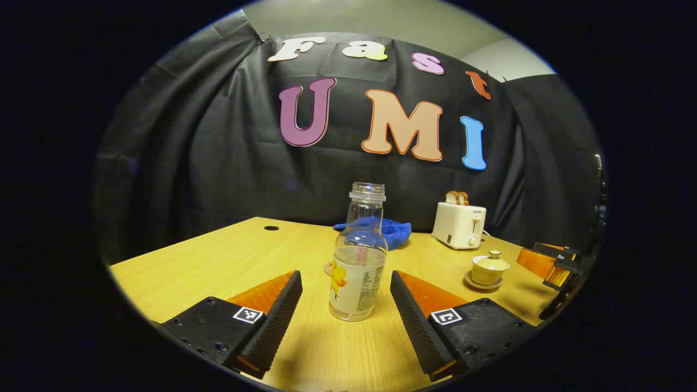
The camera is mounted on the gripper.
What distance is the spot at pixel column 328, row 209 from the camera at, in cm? 64.3 centimeters or so.
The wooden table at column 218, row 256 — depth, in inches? Looks like 10.9 inches.
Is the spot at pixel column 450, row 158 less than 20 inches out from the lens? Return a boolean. false
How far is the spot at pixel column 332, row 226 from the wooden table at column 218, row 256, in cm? Best guess: 43.8 centimeters.
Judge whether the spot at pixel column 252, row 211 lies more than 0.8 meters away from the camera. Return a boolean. false
